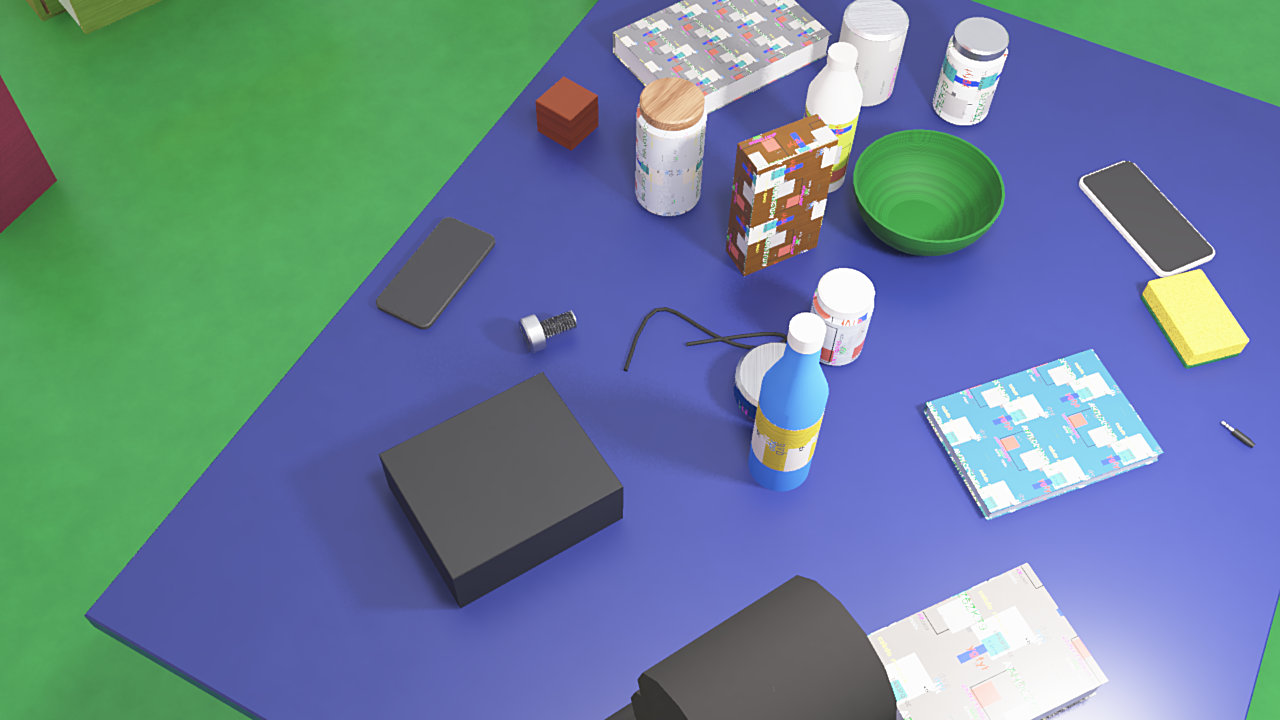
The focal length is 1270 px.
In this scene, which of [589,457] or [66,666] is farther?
[66,666]

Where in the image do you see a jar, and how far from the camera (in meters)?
(670, 146), 1.325 meters

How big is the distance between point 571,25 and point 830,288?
1.601 m

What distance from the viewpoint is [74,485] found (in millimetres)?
2054

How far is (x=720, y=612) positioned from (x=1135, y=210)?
2.234ft

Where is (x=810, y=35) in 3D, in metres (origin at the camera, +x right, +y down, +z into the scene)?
(0.207, -0.394, 1.544)

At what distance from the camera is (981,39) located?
4.674ft

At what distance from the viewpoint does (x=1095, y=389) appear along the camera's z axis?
4.210 ft

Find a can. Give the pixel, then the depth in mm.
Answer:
[875, 45], 1441 mm

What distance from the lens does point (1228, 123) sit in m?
1.517

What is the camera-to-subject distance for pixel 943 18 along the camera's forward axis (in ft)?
5.297

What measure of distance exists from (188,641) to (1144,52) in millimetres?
2291

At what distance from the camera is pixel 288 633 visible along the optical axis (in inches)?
45.00

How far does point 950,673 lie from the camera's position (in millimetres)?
1095

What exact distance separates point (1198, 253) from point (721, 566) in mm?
653

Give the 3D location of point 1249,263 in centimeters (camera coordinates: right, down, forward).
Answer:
(67.0, -10.6, 139.8)

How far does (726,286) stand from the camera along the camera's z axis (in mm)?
1370

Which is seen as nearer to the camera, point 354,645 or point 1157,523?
point 354,645

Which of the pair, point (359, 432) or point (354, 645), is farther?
point (359, 432)
